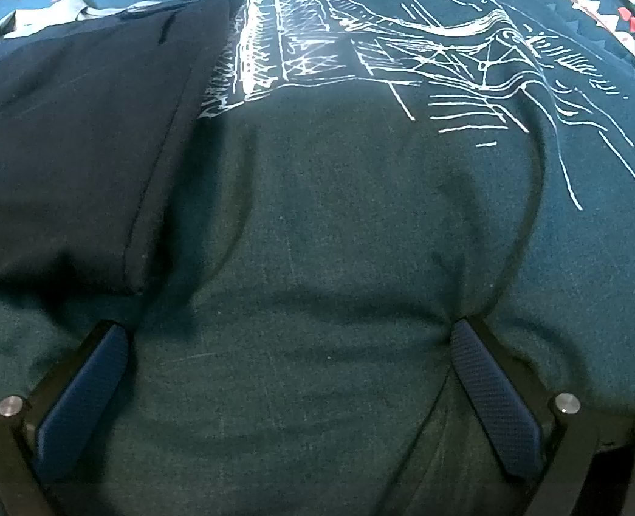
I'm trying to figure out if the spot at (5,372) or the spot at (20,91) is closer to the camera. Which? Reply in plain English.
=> Checking the spot at (5,372) against the spot at (20,91), the one with less depth is the spot at (5,372).
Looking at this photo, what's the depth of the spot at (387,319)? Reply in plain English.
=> The camera depth at the spot at (387,319) is 3.6 inches.
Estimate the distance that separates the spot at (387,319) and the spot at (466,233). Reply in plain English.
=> Going straight from the spot at (387,319) to the spot at (466,233) covers 1.4 inches.
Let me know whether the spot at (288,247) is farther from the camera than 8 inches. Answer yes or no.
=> no
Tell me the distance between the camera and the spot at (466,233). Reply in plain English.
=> In this image, the depth of the spot at (466,233) is roughly 4.0 inches.
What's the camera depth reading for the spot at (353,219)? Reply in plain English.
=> The estimated depth of the spot at (353,219) from the camera is 4.2 inches.
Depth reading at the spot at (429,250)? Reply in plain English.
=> In this image, the depth of the spot at (429,250) is roughly 3.9 inches.
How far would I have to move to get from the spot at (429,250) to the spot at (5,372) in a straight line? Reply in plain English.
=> The distance of the spot at (429,250) from the spot at (5,372) is about 5.1 inches.
